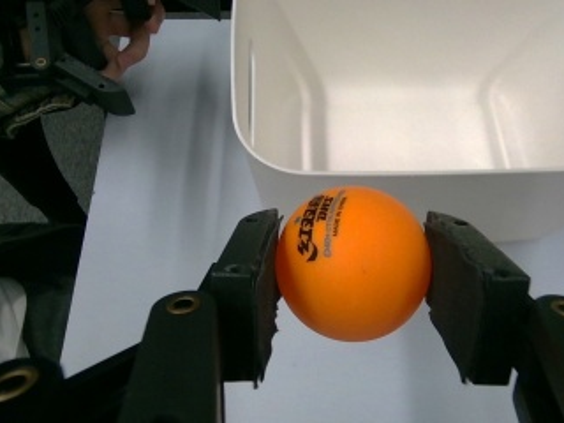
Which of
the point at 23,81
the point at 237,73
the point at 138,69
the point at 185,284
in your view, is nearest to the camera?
the point at 237,73

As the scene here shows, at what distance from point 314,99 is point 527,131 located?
0.20 metres

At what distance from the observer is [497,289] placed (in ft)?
0.22

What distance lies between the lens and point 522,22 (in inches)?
11.85

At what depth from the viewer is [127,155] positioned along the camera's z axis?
0.36m

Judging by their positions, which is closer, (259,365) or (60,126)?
(259,365)

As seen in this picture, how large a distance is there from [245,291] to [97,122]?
4.020 ft

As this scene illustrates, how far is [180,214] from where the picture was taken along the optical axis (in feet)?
1.10

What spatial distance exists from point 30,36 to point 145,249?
0.17 metres

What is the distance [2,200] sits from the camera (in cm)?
105.3

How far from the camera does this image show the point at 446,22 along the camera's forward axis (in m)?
0.31

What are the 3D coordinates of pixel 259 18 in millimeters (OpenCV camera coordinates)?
(-15, -136, 270)

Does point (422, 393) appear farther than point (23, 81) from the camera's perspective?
Yes

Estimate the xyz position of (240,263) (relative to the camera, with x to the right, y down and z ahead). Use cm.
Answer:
(-0.8, 1.0, 7.6)

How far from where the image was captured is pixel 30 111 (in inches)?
12.01

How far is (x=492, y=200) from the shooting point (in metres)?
0.21

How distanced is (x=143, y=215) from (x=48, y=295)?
207mm

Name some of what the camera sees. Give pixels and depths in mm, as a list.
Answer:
- orange ping-pong ball (351, 263): 80 mm
